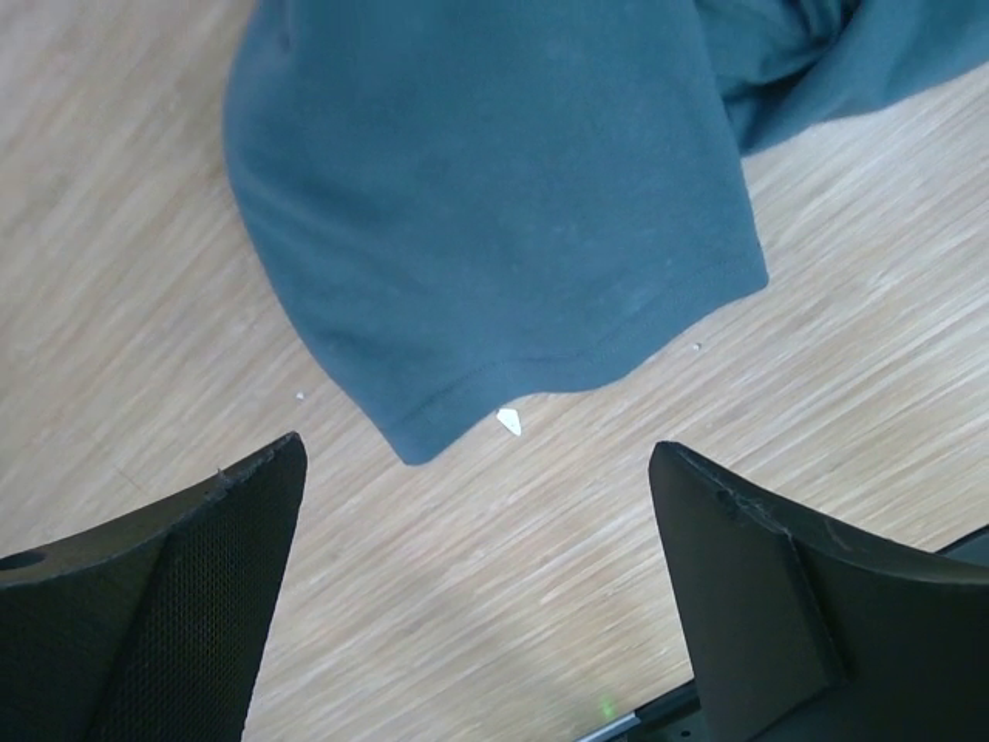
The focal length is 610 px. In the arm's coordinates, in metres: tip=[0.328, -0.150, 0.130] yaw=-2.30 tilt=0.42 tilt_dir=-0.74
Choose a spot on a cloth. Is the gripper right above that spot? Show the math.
Cloth: at (492, 200)
Spot straight below the gripper: (484, 312)
Offset right in the image: about 0.003 m
Offset up in the image: about 0.043 m
Image right, in the arm's axes = (cos(yaw), sin(yaw)) = (cos(-2.30), sin(-2.30)) = (-0.666, -0.746)
Image up, in the arm's axes = (-sin(yaw), cos(yaw)) = (0.746, -0.666)
Move = offset right * image right + offset up * image up = 0.003 * (-0.666, -0.746) + 0.043 * (0.746, -0.666) = (0.030, -0.031) m
Target = tip + move = (0.328, -0.150) + (0.030, -0.031) = (0.358, -0.181) m
Length of the move = sqrt(0.030^2 + (-0.031)^2) = 0.043 m
Lined up (within 0.02 m)? 0.043 >= 0.02, so no
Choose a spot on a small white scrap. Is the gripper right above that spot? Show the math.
Small white scrap: at (510, 418)
Spot straight below the gripper: (484, 312)
Offset right in the image: about 0.012 m
Offset up in the image: about -0.063 m
Image right, in the arm's axes = (cos(yaw), sin(yaw)) = (cos(-2.30), sin(-2.30)) = (-0.666, -0.746)
Image up, in the arm's axes = (-sin(yaw), cos(yaw)) = (0.746, -0.666)
Move = offset right * image right + offset up * image up = 0.012 * (-0.666, -0.746) + (-0.063) * (0.746, -0.666) = (-0.055, 0.033) m
Target = tip + move = (0.328, -0.150) + (-0.055, 0.033) = (0.273, -0.117) m
Length of the move = sqrt((-0.055)^2 + 0.033^2) = 0.064 m
Lined up (within 0.02 m)? 0.064 >= 0.02, so no
